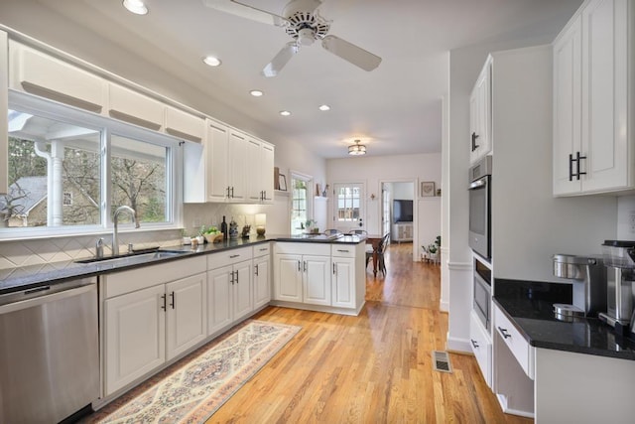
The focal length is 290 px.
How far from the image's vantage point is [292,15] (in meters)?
1.67

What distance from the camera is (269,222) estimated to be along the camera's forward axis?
16.2 ft

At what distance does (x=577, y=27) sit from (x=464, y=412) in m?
2.23

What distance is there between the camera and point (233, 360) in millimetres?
2412

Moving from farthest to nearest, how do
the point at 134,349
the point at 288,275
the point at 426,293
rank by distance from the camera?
the point at 426,293 → the point at 288,275 → the point at 134,349

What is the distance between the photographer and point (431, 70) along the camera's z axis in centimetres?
290

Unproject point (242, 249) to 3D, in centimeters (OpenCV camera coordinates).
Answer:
(-84, 42, 319)

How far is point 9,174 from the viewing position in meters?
1.92

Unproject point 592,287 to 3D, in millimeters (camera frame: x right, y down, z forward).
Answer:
(1351, 370, 1401)

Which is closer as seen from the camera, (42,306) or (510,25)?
(42,306)

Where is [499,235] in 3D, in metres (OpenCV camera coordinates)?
(1.14, 0.15, 1.79)

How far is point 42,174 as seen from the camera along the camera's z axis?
2096 mm

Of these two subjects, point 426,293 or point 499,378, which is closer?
point 499,378

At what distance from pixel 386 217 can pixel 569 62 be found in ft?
28.8

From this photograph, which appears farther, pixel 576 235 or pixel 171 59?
pixel 171 59

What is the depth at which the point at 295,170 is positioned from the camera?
5.96m

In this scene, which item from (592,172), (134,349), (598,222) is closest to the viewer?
(592,172)

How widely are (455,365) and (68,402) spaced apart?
8.73 ft

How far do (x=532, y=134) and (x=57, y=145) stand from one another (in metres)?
3.32

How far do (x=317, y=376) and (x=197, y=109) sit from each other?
3038 millimetres

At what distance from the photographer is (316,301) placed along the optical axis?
11.6 feet

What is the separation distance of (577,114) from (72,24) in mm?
3301

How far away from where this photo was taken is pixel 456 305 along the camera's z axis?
8.31 ft
